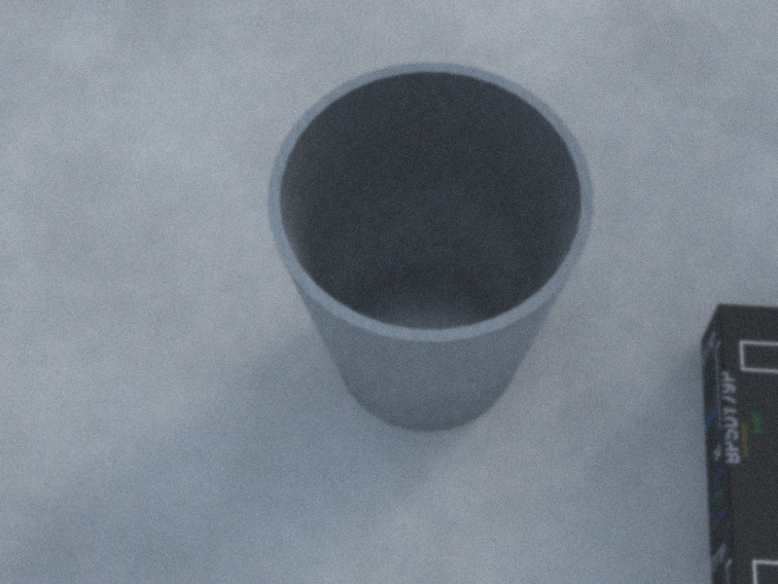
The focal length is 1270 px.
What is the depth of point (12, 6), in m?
0.45
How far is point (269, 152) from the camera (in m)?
0.42
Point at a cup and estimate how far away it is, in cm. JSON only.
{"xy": [429, 234], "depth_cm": 38.2}
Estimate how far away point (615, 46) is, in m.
0.44
